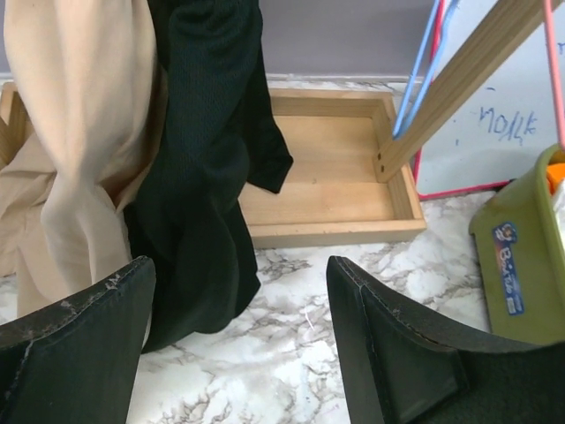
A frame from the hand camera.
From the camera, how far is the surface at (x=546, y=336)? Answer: It's about 444mm away.
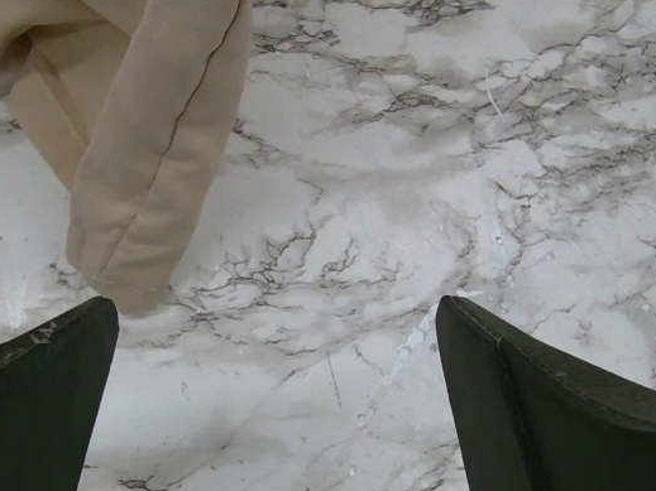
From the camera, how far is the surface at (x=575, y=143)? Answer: It's about 387mm away.
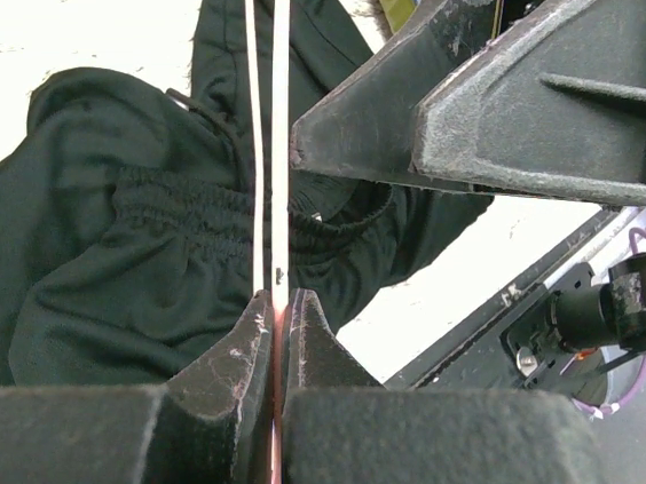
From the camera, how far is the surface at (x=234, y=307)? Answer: It's about 317mm away.
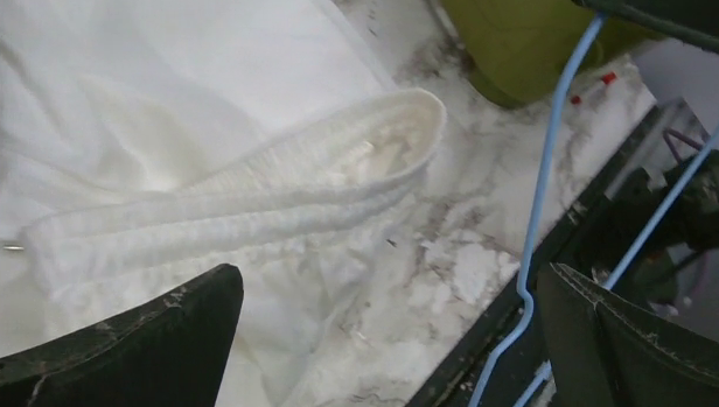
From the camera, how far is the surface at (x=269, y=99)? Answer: It's about 380mm away.
